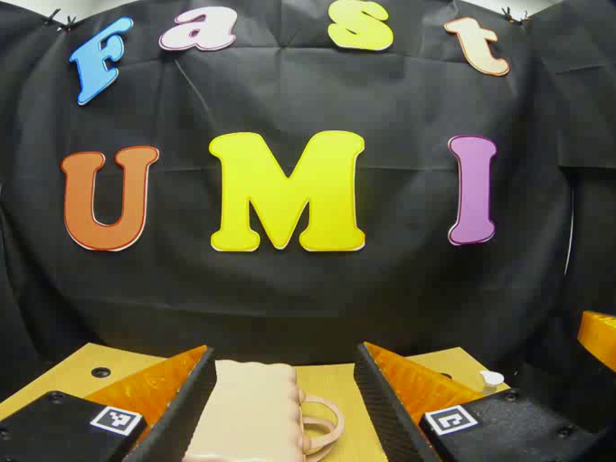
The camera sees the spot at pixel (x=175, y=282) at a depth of 59.9 centimetres.
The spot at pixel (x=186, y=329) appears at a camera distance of 61.6 centimetres.
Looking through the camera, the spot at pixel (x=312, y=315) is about 63.6 centimetres away.
